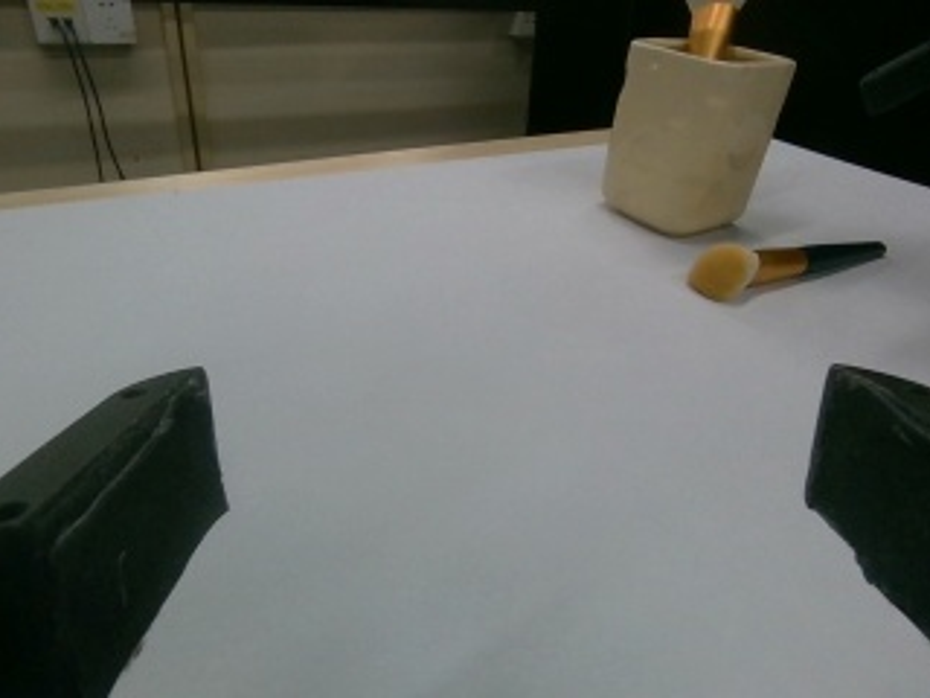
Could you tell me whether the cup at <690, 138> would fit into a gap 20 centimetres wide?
yes
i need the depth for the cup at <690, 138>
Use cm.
37.9 centimetres
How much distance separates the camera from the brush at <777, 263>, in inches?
14.3 inches
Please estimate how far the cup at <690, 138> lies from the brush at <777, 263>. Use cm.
9.1 centimetres
